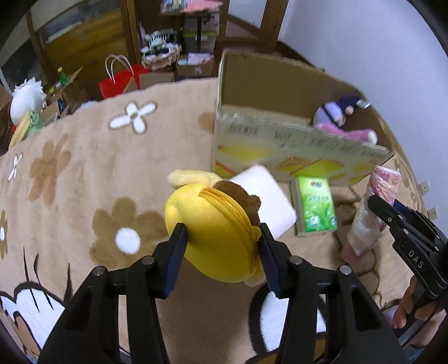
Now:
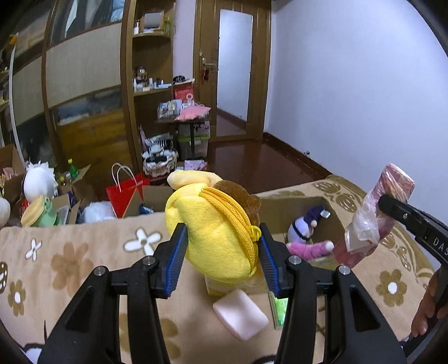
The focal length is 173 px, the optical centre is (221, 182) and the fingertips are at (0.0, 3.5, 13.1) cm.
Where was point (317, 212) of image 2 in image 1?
[352, 100]
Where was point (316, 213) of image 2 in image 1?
[351, 101]
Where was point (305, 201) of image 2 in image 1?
[337, 85]
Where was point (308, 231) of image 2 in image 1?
[341, 118]
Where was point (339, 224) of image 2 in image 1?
[377, 122]
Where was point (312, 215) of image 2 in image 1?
[348, 101]
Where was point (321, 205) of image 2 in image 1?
[356, 96]
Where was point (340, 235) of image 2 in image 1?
[380, 131]
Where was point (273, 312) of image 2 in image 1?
[294, 200]
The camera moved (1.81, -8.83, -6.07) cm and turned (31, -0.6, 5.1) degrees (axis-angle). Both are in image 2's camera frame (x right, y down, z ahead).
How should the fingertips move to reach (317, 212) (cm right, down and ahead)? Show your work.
Match in image 1: (352, 100)
Lens distortion: too large to triangulate
Estimated depth ≈ 29.3 cm
Right of the camera ≈ 18.3 cm
Down from the camera ≈ 5.7 cm
From the fingertips = (right, down, depth) - fingertips = (18.3, 5.7, 29.3) - (0.0, 3.5, 13.1) = (18.3, 2.2, 16.2) cm
Is that point where the fingertips would close? no
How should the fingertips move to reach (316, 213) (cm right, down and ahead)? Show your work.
Match in image 1: (351, 101)
Lens distortion: too large to triangulate
Estimated depth ≈ 29.2 cm
Right of the camera ≈ 18.0 cm
Down from the camera ≈ 5.8 cm
From the fingertips = (right, down, depth) - fingertips = (18.0, 5.8, 29.2) - (0.0, 3.5, 13.1) = (18.0, 2.3, 16.1) cm
Is that point where the fingertips would close? no
